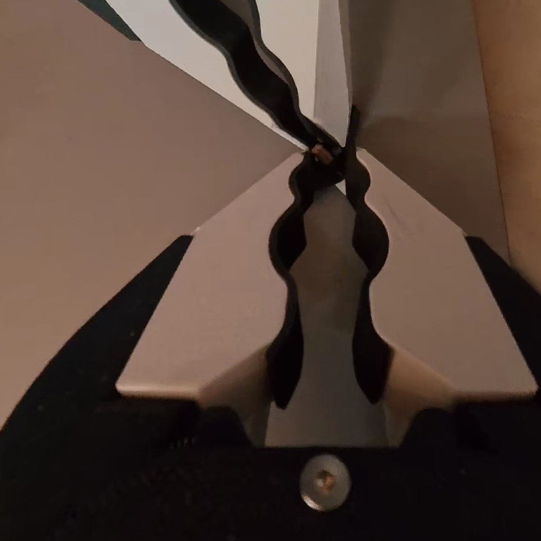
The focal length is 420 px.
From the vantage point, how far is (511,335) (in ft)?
0.23

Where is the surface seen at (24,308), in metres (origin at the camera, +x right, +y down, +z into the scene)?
(-0.087, 0.010, 0.173)

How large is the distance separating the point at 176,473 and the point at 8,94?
0.631 ft

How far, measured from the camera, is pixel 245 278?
0.09 metres

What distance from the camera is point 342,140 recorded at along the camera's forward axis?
135 millimetres

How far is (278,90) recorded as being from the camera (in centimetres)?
12.7

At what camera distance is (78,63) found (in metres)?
0.18

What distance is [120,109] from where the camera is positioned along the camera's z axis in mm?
179

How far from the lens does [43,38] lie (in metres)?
0.19

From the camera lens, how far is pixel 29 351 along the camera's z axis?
0.558 feet

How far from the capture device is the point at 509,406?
6.2 centimetres

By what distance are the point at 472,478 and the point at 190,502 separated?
0.109 ft

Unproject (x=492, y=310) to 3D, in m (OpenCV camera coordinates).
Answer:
(0.041, 0.007, 0.074)

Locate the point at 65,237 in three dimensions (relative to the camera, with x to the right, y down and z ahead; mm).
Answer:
(-76, -16, 174)
